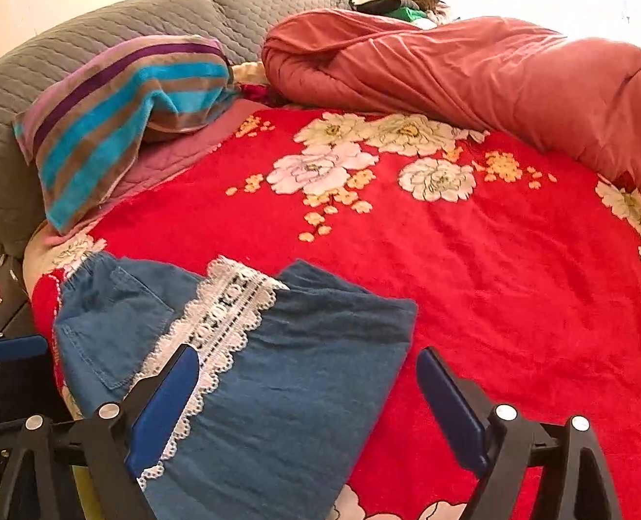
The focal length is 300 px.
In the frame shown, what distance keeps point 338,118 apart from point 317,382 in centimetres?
53.9

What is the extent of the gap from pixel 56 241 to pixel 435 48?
2.885 feet

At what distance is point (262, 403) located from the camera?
0.17 meters

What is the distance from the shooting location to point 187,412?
0.556 feet

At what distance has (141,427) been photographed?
0.06 m

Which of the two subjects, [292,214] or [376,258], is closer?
[376,258]

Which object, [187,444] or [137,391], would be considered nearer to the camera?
[137,391]

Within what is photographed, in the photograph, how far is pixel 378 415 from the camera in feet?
0.54

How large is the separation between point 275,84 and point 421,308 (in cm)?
75.7

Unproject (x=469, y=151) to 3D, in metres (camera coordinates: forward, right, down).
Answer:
(0.409, 0.235, -0.172)

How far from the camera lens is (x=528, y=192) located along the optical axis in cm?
32.0

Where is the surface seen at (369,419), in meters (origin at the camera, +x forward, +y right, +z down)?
(0.162, 0.031, 0.097)

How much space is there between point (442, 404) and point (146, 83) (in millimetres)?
703

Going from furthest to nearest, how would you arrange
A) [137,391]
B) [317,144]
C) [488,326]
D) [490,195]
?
[317,144]
[490,195]
[488,326]
[137,391]

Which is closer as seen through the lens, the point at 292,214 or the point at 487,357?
the point at 487,357

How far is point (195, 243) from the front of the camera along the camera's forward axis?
1.139ft

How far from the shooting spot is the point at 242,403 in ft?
0.58

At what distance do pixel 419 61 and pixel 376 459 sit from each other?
63.5cm

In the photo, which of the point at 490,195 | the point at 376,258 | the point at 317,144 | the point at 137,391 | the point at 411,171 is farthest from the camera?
the point at 317,144

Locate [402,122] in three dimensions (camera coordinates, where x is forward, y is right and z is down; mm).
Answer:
(500, 152, -255)

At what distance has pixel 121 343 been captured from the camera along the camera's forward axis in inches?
8.87

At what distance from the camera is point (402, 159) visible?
41.4cm

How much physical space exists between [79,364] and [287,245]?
0.24 metres
